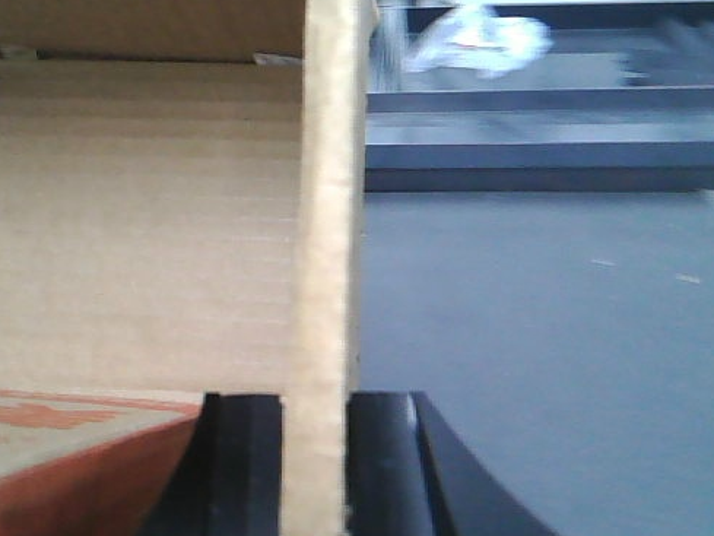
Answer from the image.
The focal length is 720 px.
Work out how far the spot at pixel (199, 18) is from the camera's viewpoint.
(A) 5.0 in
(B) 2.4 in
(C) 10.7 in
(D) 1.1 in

C

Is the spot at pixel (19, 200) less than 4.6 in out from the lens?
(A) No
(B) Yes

A

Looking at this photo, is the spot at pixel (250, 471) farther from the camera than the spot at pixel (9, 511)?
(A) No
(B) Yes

A

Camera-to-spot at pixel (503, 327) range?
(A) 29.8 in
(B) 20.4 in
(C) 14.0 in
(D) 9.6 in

A

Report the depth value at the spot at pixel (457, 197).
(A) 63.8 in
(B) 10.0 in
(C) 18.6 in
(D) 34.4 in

D

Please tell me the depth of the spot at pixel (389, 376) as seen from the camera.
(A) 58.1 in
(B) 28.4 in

B

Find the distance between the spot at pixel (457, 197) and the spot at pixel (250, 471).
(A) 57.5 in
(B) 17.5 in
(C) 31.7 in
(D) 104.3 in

C

